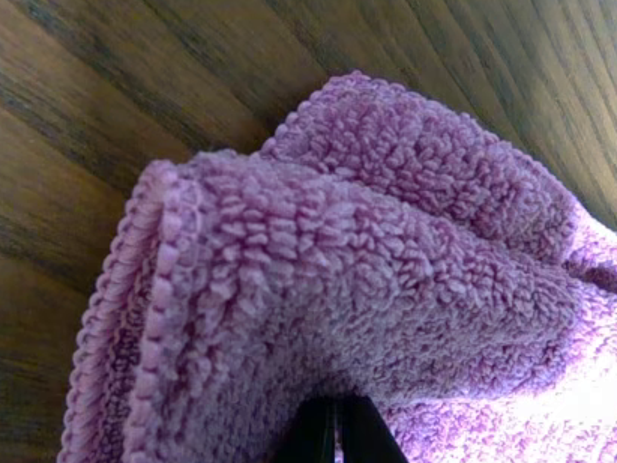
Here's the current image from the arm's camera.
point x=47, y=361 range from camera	7 cm
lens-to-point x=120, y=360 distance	7 cm
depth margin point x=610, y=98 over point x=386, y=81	4 cm
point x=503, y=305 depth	9 cm
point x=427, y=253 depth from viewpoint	8 cm
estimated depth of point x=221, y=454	7 cm
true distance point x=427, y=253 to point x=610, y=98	8 cm
